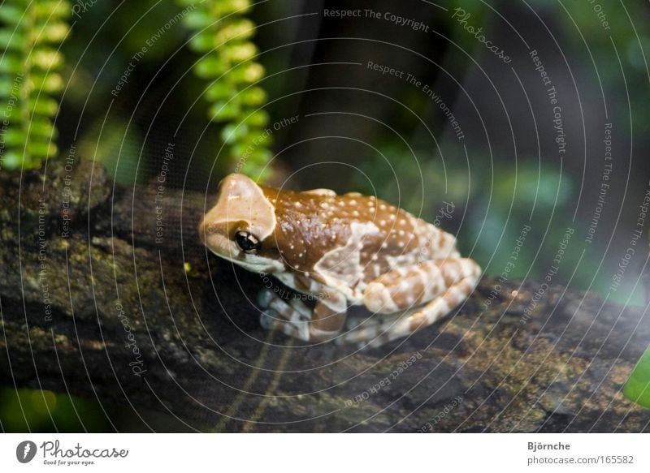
the frog seen at (337, 260)–the spot at pixel (430, 204) distance (mm): 24
distance from camera to the frog seen at (337, 260) (mm): 188
the spot at pixel (430, 204) z-depth (mm): 181
distance from camera to the spot at pixel (595, 265) (mm): 188
lens-to-spot at pixel (230, 56) distance (mm): 167
the spot at pixel (73, 239) camera distance (mm): 167
